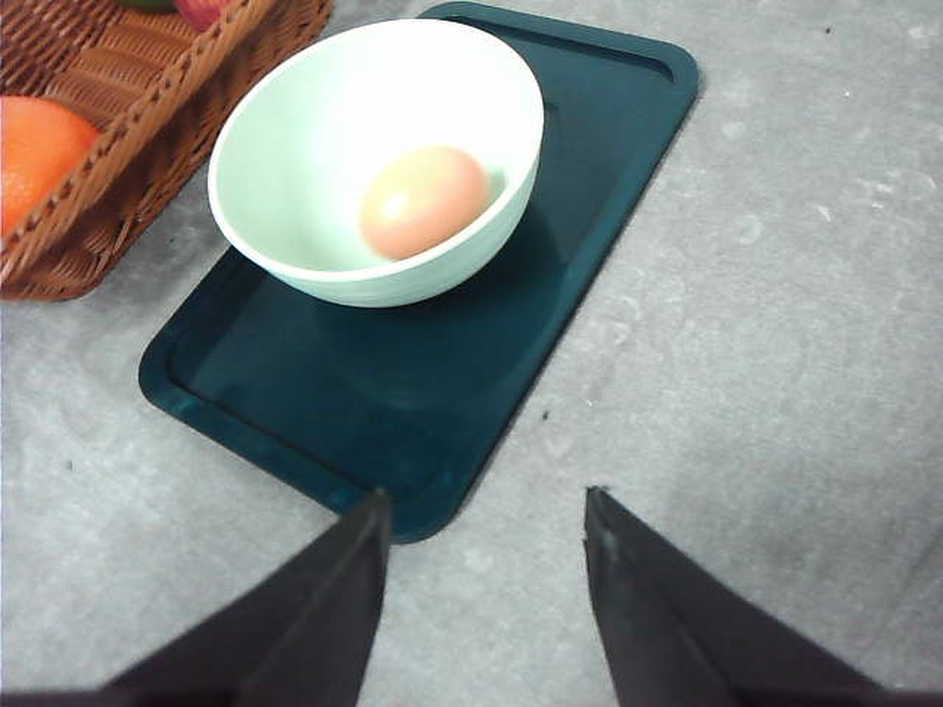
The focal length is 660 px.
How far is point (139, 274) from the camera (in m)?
0.330
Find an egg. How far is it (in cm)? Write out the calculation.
Position in the image: (423, 201)
Opposite edges: (360, 229), (483, 167)
Size in the image = sqrt((483 - 360)^2 + (229 - 167)^2) = 138 px
Real size ≈ 5.7 cm
Distance = focal length * real size / size in the image = 660 * 5.7 / 138 = 27.3 cm
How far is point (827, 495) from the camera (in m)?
0.228
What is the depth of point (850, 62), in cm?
31.3
